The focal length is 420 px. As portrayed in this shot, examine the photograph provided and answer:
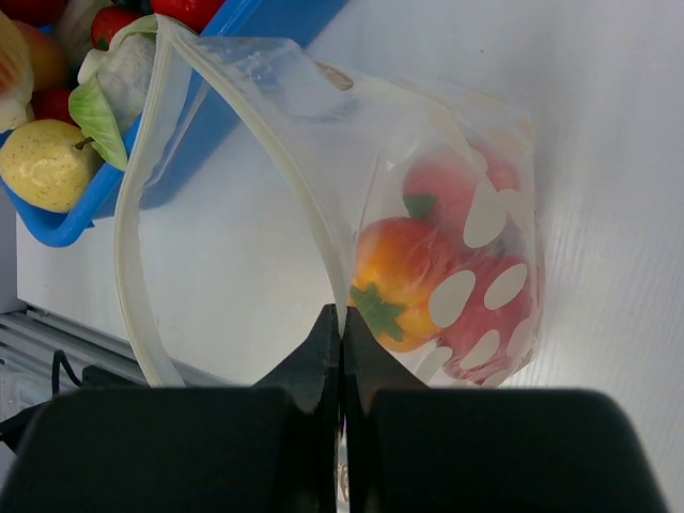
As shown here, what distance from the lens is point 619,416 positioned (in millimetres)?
33

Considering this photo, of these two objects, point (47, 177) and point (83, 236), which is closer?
point (47, 177)

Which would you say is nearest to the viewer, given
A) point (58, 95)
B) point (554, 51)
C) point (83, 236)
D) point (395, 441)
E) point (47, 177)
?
point (395, 441)

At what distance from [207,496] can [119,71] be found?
0.36m

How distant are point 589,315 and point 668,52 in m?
0.18

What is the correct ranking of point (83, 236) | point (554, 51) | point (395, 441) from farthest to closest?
point (83, 236)
point (554, 51)
point (395, 441)

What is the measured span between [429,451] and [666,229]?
13.24 inches

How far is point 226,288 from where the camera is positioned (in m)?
0.45

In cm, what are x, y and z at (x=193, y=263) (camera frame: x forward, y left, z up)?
(46.4, 16.9, -0.3)

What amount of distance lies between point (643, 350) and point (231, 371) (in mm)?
384

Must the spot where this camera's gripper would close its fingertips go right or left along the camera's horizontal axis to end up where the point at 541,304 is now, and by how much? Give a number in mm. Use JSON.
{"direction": "right", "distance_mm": 151}

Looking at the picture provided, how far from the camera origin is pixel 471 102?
323 millimetres

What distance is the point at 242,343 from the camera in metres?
0.45

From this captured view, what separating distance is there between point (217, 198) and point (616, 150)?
0.36m

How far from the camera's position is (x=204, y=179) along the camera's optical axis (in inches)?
17.45

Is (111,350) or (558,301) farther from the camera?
(111,350)

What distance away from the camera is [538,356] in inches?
12.99

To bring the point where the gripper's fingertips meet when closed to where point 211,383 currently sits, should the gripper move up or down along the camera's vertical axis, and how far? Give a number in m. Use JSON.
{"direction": "down", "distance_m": 0.120}

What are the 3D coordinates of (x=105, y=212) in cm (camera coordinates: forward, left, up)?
(37.1, 21.6, 4.4)

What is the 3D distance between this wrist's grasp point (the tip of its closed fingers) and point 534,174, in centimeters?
23.4

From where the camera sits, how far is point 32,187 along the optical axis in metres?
0.33

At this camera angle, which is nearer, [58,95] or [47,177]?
[47,177]

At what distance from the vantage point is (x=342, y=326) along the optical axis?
12.1 centimetres

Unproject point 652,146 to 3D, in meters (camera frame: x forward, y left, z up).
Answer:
(0.284, -0.210, 0.078)

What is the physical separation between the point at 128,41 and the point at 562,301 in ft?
1.27

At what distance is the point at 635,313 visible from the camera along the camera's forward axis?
0.984 ft

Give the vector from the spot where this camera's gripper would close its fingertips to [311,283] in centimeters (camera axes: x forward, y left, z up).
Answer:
(25.7, 3.2, -0.3)
